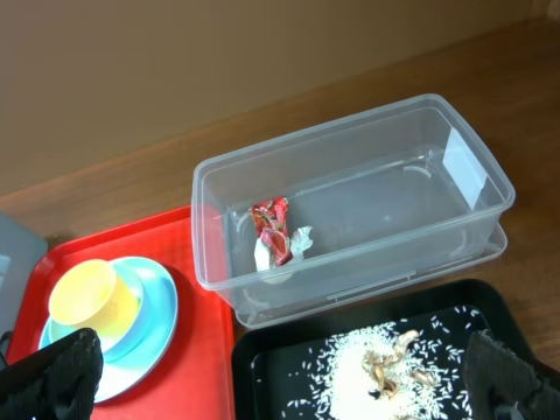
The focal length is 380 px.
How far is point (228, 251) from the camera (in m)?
0.490
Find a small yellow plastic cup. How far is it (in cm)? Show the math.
Pixel: (92, 299)
Edges: (59, 280), (135, 318)
Apparent size = √((135 − 59)² + (318 − 280)²) = 85 px
Physical size ≈ 9.5 cm
Distance = focal length × physical size ÷ apparent size = 380 × 9.5 ÷ 85 = 42.5 cm
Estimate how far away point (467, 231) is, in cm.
36.8
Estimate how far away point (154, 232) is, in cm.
55.9
